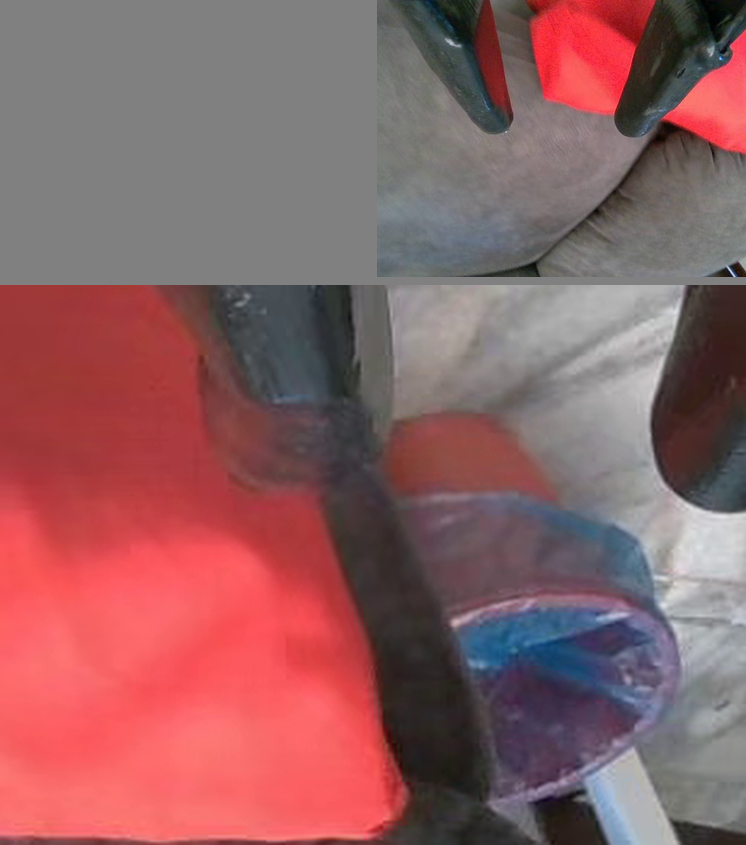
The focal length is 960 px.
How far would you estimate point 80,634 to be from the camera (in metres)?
0.244

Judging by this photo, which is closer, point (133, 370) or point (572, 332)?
point (133, 370)

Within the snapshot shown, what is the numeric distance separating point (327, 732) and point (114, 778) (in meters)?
0.056

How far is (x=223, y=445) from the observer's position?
3.50 inches

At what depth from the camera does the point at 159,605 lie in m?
0.251

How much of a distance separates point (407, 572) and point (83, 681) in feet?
0.846

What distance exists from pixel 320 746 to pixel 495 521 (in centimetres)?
43.4

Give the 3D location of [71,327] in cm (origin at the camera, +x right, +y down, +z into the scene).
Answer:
(-8.9, -7.0, 28.5)

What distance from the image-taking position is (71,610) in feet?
0.794

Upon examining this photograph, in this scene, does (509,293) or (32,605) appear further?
(509,293)

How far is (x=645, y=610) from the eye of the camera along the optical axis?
68.5cm

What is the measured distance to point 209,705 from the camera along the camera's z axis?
0.843ft

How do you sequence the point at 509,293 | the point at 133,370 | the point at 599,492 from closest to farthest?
the point at 133,370 < the point at 509,293 < the point at 599,492

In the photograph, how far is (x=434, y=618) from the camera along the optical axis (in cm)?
47.1

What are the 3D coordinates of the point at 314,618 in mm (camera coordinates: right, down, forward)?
(-16, 14, 268)

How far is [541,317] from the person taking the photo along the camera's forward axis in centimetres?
79.3

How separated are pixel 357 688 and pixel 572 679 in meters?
0.566

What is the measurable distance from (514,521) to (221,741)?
1.477ft

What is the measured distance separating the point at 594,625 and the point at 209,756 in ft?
1.533

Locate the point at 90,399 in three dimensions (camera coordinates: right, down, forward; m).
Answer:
(-0.078, -0.046, 0.268)

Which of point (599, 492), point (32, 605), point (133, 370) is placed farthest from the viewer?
point (599, 492)

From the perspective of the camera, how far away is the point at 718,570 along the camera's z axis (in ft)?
3.537

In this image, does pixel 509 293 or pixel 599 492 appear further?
pixel 599 492
